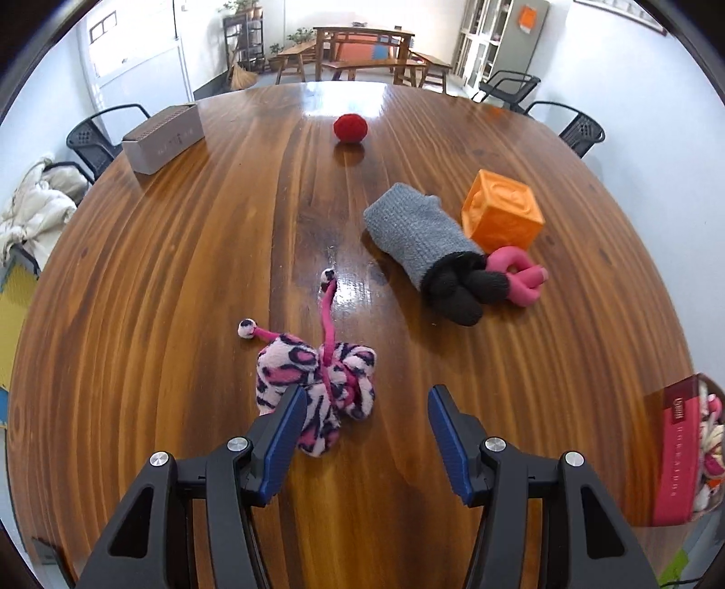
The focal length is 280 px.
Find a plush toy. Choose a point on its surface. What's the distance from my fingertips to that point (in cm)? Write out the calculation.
Where the fingertips would meet: at (367, 391), depth: about 13.1 cm
Plush toy: at (317, 385), depth: about 12.5 cm
Forward = object depth - fingertip depth = 12.5 - 13.1 = -0.6 cm
Right of the fingertips: about -2.3 cm
Down from the fingertips: about -0.4 cm
Total distance = sqrt(forward^2 + right^2 + down^2) = sqrt((-0.6)^2 + (-2.3)^2 + (-0.4)^2) = 2.4 cm
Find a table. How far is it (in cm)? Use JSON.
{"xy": [181, 272], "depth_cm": 19.3}
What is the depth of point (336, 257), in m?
0.210
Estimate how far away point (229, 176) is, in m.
0.253
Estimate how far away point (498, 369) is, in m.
0.181
